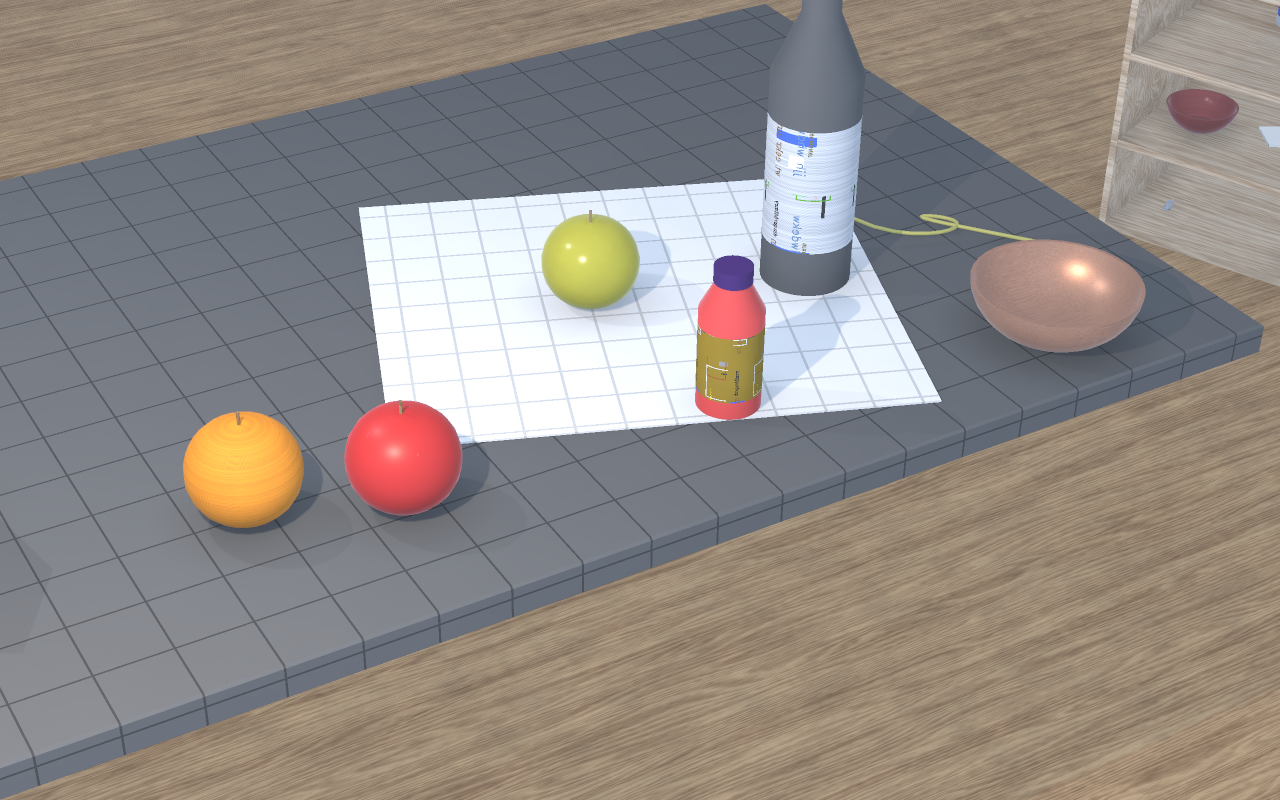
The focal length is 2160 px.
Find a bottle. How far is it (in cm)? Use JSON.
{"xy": [730, 342], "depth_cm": 159.7}
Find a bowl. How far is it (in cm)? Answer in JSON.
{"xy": [1056, 294], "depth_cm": 178.3}
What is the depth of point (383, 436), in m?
1.49
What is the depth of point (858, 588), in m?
2.61
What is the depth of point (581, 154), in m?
2.00
